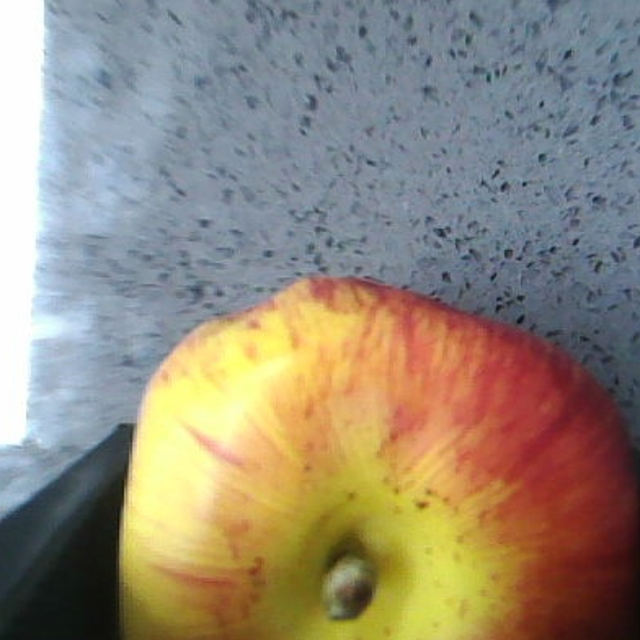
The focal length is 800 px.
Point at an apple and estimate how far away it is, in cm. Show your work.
Location: (381, 510)
Opposite edges: (126, 489), (635, 489)
Span in the image = 635 - 126 = 509 px
Actual span ≈ 5.9 cm
Distance from the camera = focal length * actual span / span in the image = 800 * 5.9 / 509 = 9.3 cm
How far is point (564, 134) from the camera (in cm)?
17.1
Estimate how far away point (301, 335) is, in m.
0.091
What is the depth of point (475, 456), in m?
0.092
